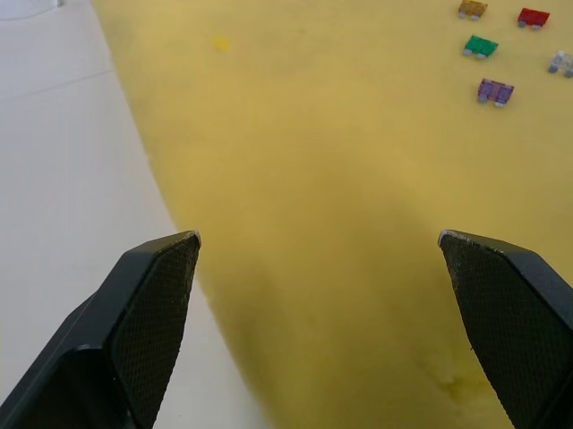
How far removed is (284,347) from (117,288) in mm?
63

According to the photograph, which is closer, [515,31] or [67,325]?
[67,325]

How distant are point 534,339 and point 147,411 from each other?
74mm

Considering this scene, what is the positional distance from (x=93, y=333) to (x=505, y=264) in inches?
3.11

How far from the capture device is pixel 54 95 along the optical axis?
294mm

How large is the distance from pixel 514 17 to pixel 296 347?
0.868 feet

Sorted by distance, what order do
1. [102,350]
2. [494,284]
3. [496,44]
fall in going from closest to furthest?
[102,350], [494,284], [496,44]

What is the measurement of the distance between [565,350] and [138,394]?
0.074 meters

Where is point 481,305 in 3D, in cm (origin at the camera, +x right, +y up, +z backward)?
(4.5, -2.1, -8.0)

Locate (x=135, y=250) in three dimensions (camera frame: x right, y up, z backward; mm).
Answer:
(-33, -8, -76)

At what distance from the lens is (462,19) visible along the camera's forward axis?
0.239 meters

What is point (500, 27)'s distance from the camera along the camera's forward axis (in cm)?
23.0

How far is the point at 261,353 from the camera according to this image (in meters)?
0.116

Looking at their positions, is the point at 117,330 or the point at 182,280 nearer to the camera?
the point at 117,330

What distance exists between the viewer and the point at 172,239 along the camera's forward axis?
89 mm

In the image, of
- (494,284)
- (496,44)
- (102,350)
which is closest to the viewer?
(102,350)

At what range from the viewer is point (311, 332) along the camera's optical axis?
110 mm

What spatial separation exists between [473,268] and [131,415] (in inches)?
3.13

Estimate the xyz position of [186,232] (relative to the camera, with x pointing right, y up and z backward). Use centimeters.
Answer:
(-2.8, -0.5, -9.6)

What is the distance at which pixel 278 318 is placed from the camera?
11.7 centimetres

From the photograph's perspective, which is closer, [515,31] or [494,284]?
[494,284]

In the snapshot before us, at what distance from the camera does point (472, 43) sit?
0.707ft

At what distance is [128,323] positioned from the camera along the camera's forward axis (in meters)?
0.060
